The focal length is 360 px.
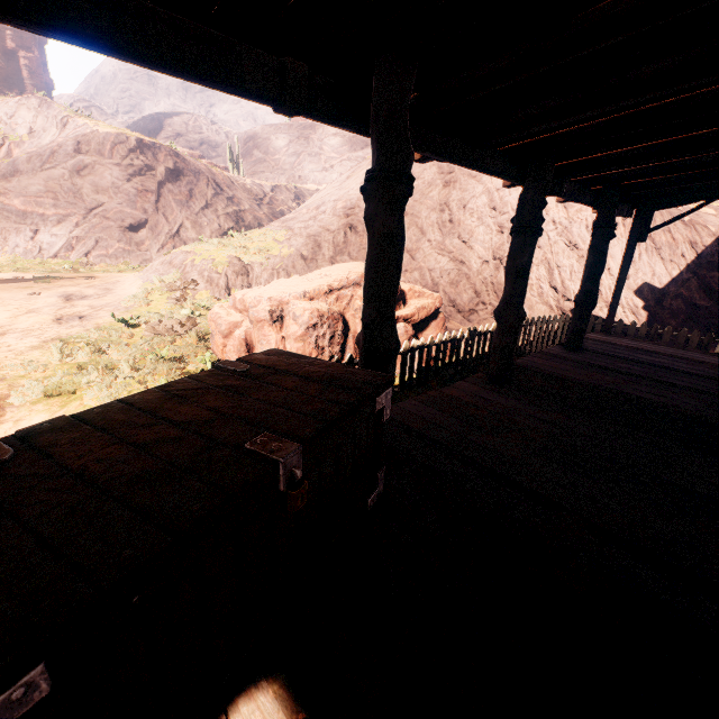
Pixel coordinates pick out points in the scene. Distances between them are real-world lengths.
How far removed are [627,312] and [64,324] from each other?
1668 cm

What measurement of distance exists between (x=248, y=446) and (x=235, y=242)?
57.2 feet

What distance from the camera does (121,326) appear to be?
9922 mm

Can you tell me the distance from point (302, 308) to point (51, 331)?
286 inches

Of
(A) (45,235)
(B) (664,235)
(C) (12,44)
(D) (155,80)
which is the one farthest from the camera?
(D) (155,80)

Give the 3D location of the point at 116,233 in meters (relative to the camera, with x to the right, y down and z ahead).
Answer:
(-16.66, -8.66, 24.62)

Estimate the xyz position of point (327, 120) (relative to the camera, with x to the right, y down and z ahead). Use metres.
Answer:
(-0.22, -1.64, 2.47)

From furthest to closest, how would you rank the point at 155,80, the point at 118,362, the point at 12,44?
the point at 155,80 > the point at 12,44 > the point at 118,362

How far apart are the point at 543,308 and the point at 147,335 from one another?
455 inches

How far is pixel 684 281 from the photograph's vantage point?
1187 centimetres

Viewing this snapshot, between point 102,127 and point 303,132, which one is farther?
point 303,132

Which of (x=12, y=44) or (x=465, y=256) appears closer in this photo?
(x=465, y=256)

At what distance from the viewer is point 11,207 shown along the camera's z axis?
952 inches

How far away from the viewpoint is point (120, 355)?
7453 mm

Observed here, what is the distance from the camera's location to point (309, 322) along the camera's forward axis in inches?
251

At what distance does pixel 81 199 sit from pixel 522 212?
31.1 m

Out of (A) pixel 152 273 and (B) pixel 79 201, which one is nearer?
(A) pixel 152 273

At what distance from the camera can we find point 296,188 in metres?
44.0

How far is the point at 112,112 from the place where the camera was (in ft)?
230

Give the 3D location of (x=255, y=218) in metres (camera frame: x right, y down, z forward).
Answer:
(-9.30, -12.61, 32.16)

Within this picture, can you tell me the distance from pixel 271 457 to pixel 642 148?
5.16m

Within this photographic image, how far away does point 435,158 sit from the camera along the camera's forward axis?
3383 mm

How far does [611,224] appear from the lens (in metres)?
5.76
